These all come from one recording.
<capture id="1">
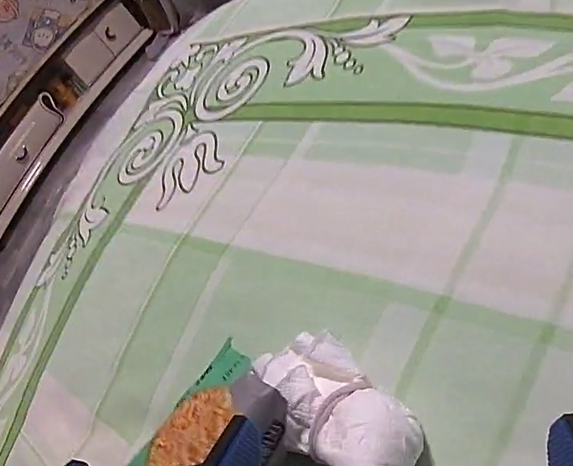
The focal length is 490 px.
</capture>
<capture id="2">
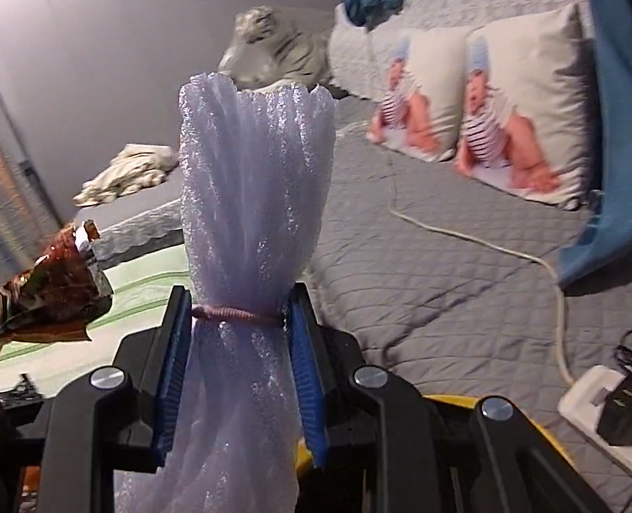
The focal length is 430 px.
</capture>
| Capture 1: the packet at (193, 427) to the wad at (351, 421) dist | 5.9 centimetres. |
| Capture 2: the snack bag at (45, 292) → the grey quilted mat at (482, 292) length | 60.2 centimetres. |
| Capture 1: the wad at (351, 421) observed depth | 14.8 centimetres. |
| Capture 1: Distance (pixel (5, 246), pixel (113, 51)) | 122.0 centimetres. |
